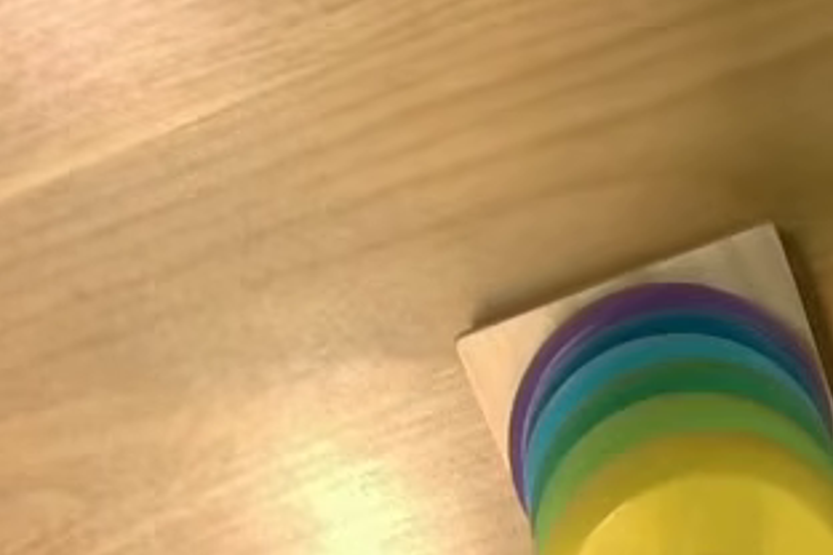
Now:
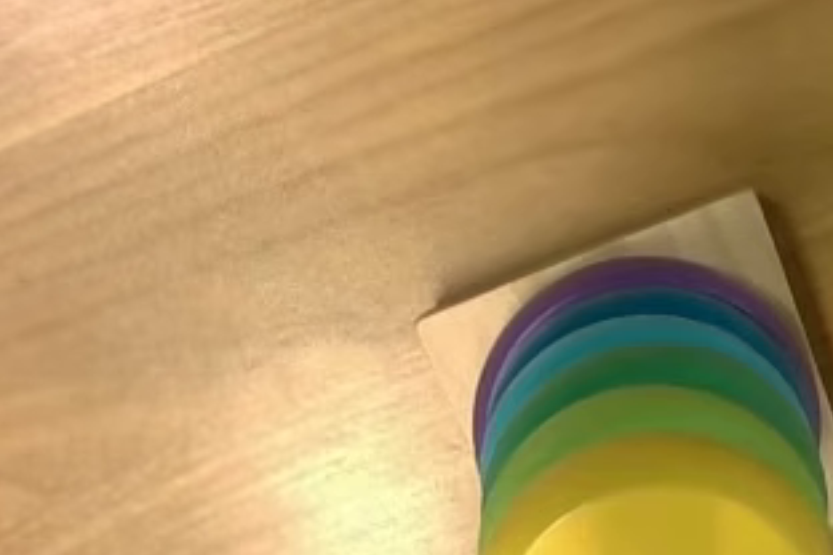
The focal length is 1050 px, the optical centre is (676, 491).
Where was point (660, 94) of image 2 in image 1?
[688, 134]
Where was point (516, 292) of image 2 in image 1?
[550, 314]
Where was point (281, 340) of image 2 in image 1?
[324, 356]
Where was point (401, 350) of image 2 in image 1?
[439, 368]
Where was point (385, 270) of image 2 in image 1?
[425, 292]
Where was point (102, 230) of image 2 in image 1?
[160, 249]
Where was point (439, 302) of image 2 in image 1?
[476, 323]
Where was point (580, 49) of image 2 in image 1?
[615, 91]
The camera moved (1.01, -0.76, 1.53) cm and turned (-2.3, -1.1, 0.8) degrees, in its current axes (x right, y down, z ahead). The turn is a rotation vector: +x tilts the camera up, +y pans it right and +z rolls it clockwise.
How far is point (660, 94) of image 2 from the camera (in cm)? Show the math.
Same point in image 1: (688, 134)
Lens distortion: small
Corrected for the turn = (688, 134) rotated by (2.3, 1.1, -0.8) degrees = (703, 86)
Shift in x = 703 - 660 = 43 px
Pixels from centre = 703 - 676 = 27 px
Depth = (focal length * move right - pixels from centre * move ahead) / shift = (1050 * 1.01 - 27 * 1.53) / 43 = (1060.5 - 41.31) / 43 = 1019.19 / 43 = 23.7 cm
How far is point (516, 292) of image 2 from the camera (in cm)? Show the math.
Same point in image 1: (550, 314)
Lens distortion: small
Corrected for the turn = (550, 314) rotated by (2.3, 1.1, -0.8) degrees = (567, 272)
Shift in x = 567 - 516 = 51 px
Pixels from centre = 567 - 676 = -109 px
Depth = (focal length * move right - pixels from centre * move ahead) / shift = (1050 * 1.01 - (-109) * 1.53) / 51 = (1060.5 - (-166.77)) / 51 = 1227.27 / 51 = 24.1 cm
